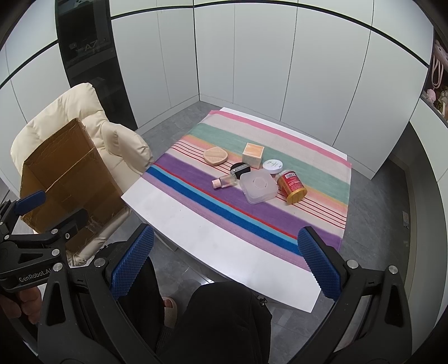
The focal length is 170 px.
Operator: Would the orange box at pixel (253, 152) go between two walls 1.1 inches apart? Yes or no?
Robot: No.
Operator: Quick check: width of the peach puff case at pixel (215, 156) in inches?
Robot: Roughly 3 inches.
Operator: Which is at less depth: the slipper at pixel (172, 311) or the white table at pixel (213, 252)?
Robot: The white table.
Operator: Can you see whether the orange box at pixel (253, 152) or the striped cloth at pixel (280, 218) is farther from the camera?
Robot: The orange box.
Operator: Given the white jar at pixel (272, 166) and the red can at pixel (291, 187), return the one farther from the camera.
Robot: The white jar.
